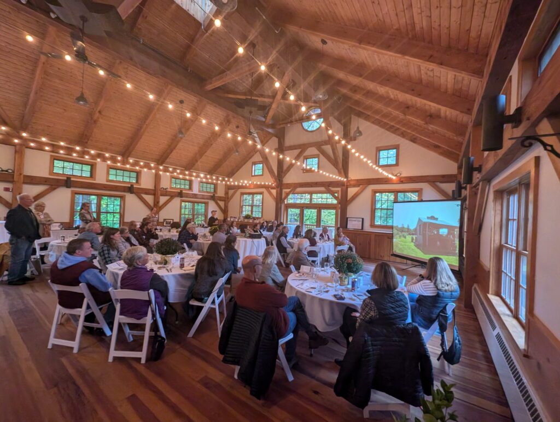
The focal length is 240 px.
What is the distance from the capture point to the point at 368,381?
1831 mm

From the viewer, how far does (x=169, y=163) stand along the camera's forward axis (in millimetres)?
12586

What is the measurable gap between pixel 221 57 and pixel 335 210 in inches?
300

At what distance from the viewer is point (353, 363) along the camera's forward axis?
185cm

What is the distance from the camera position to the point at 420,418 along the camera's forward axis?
2.27 meters

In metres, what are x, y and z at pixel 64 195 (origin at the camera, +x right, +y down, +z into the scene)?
(-8.36, -0.59, 9.48)

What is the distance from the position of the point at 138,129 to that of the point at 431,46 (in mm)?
10491

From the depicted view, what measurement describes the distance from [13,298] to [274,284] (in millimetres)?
4457

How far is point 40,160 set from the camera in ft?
29.1

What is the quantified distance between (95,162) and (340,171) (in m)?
10.4

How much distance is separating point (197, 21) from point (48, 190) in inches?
315

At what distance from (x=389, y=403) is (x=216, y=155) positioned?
13.1m

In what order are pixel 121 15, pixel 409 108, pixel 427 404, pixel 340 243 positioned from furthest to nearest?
pixel 340 243 → pixel 409 108 → pixel 121 15 → pixel 427 404

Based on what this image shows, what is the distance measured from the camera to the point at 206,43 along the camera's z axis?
24.8ft

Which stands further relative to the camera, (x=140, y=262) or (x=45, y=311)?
(x=45, y=311)

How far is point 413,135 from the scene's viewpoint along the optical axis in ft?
28.9

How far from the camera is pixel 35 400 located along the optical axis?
6.86ft

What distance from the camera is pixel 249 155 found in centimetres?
1473

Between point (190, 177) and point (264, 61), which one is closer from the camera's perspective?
point (264, 61)

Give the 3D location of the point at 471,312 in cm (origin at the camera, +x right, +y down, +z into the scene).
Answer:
(339, 180, 433)

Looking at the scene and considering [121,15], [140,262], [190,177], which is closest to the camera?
[140,262]

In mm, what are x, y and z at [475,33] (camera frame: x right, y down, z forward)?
(2273, -2066, 2844)

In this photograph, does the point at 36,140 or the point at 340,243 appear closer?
the point at 340,243
